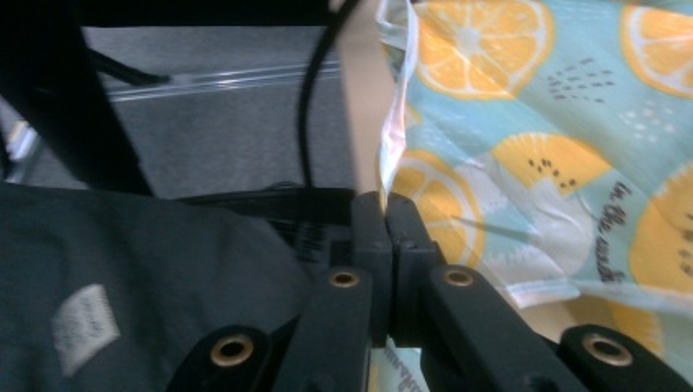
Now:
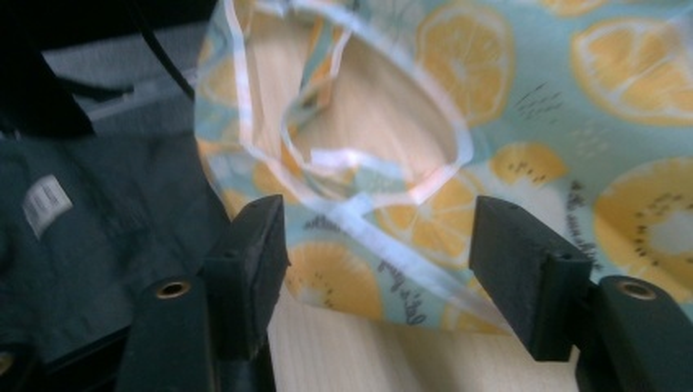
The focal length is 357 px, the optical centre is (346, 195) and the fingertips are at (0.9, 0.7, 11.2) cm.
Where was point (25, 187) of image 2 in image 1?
[60, 292]
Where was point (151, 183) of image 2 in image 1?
[216, 304]
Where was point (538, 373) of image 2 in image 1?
out of view
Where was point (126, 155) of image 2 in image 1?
[188, 250]
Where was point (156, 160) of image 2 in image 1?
[225, 266]
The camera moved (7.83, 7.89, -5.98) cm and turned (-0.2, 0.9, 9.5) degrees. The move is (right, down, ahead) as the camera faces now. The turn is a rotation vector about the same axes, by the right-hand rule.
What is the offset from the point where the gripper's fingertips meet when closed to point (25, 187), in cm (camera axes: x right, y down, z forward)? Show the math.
In image 1: (60, 292)
Lens distortion: small
With the camera's turn undone = (60, 292) rotated by (0.2, -0.9, -9.5) degrees = (71, 339)
Shift in y = 339 - 187 = 152 px
Pixels from centre = 339 - 195 = 144 px
Depth = (focal length * move down - pixels from centre * move ahead) / shift = (357 * 7.89 - 144 * (-5.98)) / 152 = (2816.73 - (-861.12)) / 152 = 3677.85 / 152 = 24.2 cm
Right of the camera ≈ -22.0 cm
Down from the camera ≈ -0.6 cm
Offset = (right, down, depth) - fingertips = (-22.0, -0.6, 24.2) - (0.9, 0.7, 11.2) = (-22.9, -1.3, 13.0) cm
If I closed now, would that point be between the fingertips? no
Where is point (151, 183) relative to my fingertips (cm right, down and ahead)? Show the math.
In image 1: (216, 304)
Lens distortion: small
With the camera's turn undone = (216, 304) rotated by (0.2, -0.9, -9.5) degrees = (230, 324)
Shift in y = 324 - 183 = 141 px
Pixels from centre = 324 - 195 = 129 px
Depth = (focal length * move down - pixels from centre * move ahead) / shift = (357 * 7.89 - 129 * (-5.98)) / 141 = (2816.73 - (-771.42)) / 141 = 3588.15 / 141 = 25.4 cm
Right of the camera = (x - centre x) * depth / focal length = (151 - 346) * 25.4 / 357 = -13.9 cm
Down from the camera = (y - centre y) * depth / focal length = (183 - 195) * 25.4 / 357 = -0.9 cm
Offset = (right, down, depth) - fingertips = (-13.9, -0.9, 25.4) - (0.9, 0.7, 11.2) = (-14.8, -1.6, 14.2) cm
If I closed now, would that point be between the fingertips? no
